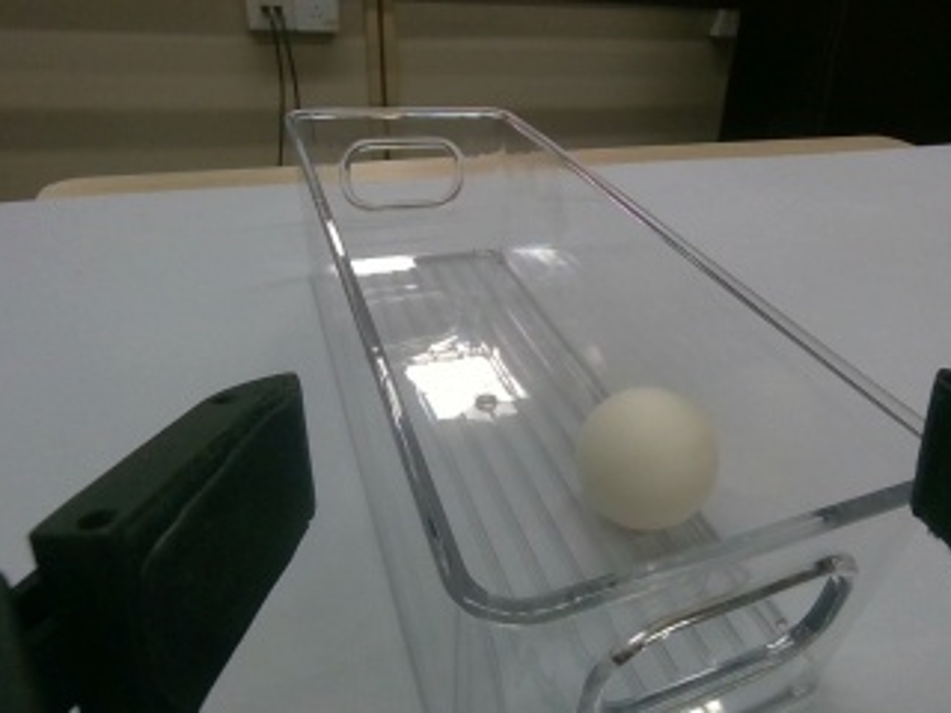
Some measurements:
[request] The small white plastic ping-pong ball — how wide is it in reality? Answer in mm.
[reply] 39
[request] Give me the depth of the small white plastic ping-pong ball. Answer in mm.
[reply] 174
